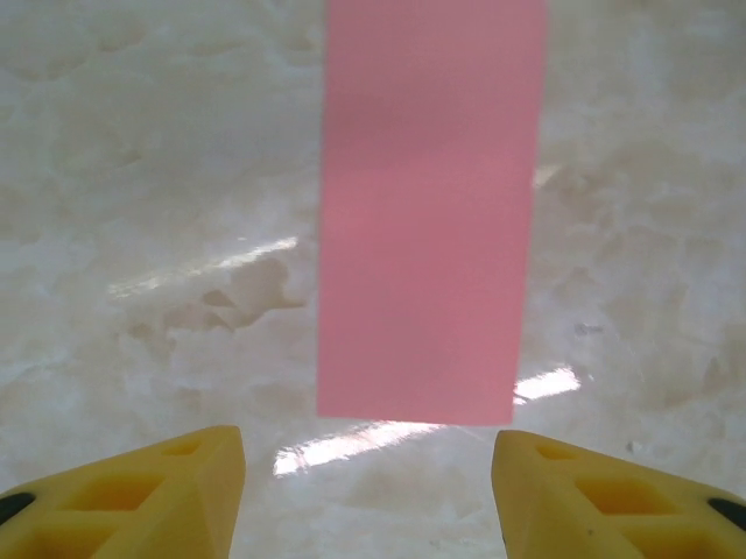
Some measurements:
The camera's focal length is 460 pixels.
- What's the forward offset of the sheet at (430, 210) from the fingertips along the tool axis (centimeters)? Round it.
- 13 cm.
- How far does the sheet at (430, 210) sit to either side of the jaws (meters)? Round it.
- Right 0.03 m.
